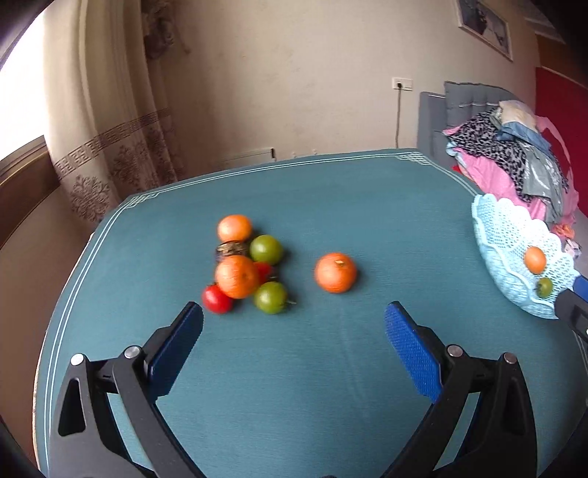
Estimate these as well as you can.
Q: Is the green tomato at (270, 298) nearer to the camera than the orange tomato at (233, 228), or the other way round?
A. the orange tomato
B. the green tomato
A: B. the green tomato
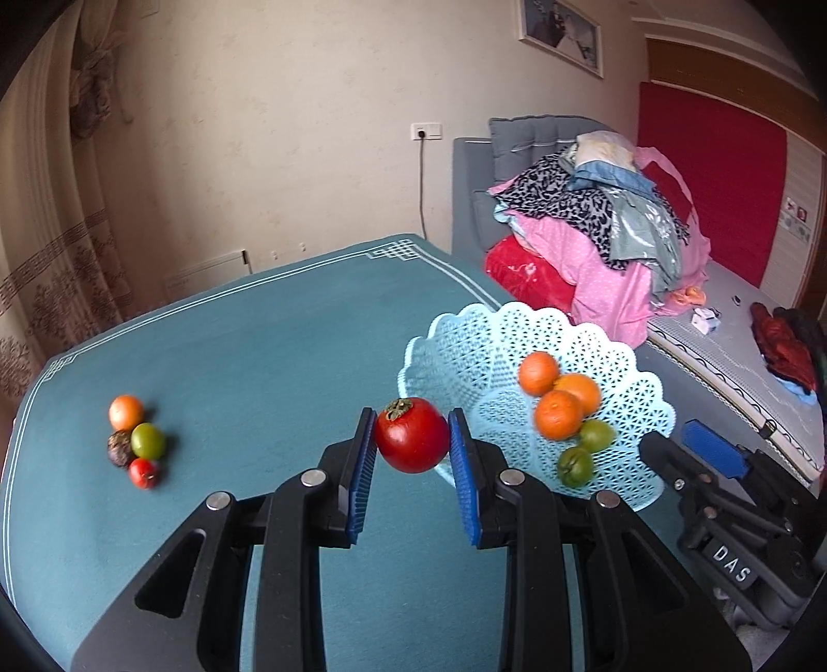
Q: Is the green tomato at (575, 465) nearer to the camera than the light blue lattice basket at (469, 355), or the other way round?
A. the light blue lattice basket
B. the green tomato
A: B. the green tomato
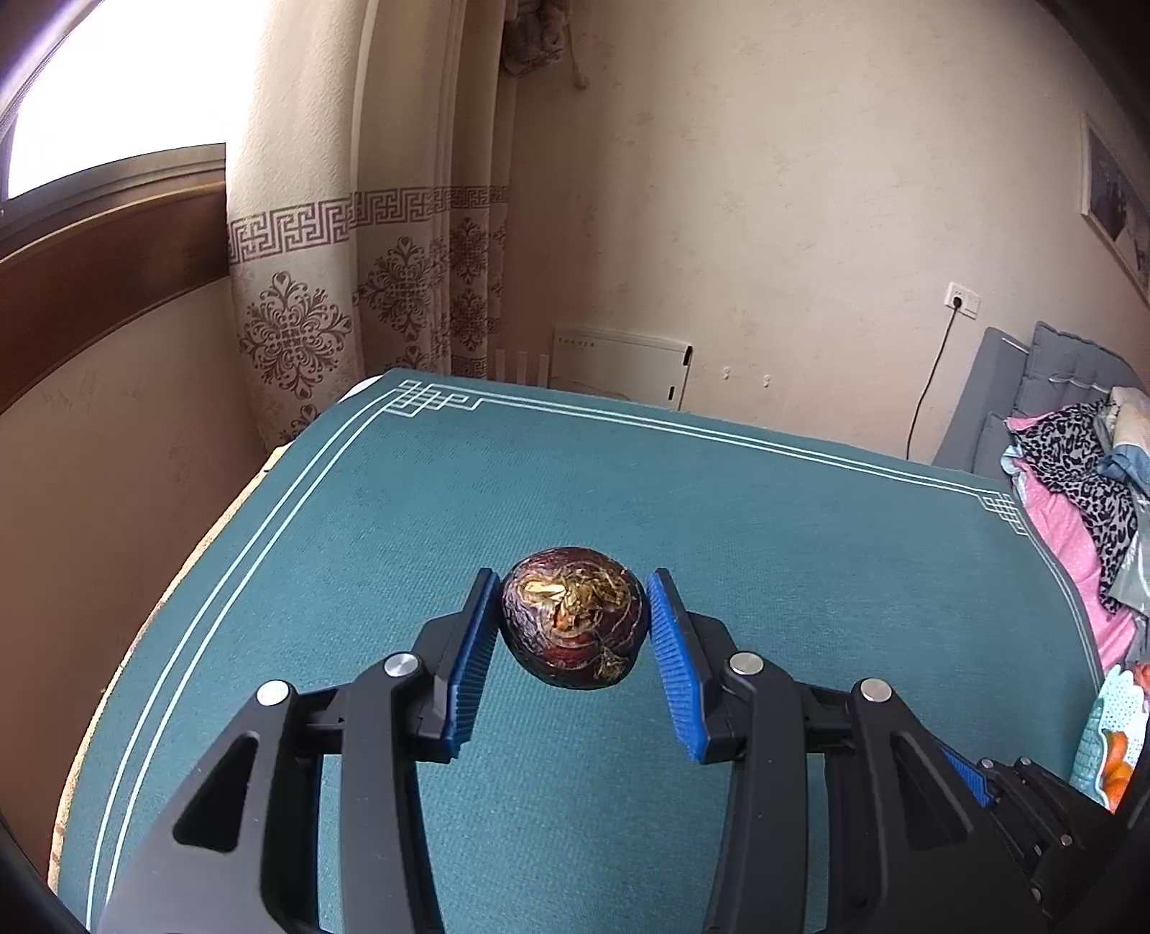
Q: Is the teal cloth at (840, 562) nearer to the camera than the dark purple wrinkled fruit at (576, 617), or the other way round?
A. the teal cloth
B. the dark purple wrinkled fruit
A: B. the dark purple wrinkled fruit
